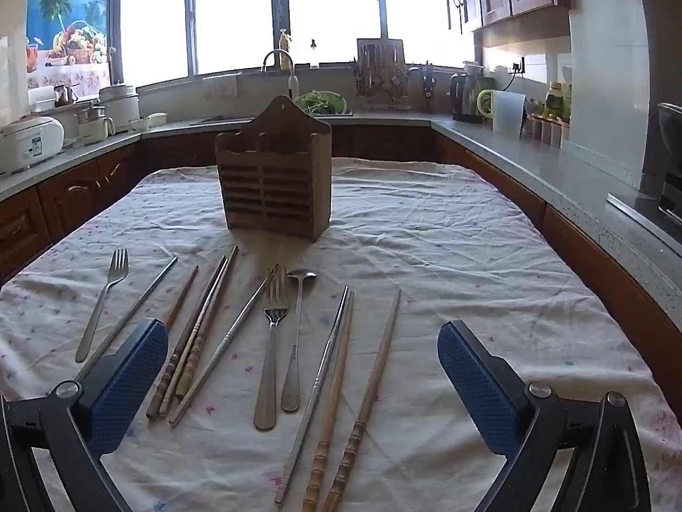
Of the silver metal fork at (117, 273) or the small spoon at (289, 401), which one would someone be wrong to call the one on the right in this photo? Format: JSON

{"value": "the silver metal fork"}

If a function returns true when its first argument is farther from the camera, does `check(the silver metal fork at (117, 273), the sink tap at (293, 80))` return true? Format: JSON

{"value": "no"}

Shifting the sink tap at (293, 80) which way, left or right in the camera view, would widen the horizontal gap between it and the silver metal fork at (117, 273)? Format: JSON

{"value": "right"}

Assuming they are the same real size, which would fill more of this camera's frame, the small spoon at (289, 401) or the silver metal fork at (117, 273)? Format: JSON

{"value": "the small spoon"}

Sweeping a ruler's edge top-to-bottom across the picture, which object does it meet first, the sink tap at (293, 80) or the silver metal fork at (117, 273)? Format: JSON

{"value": "the sink tap"}

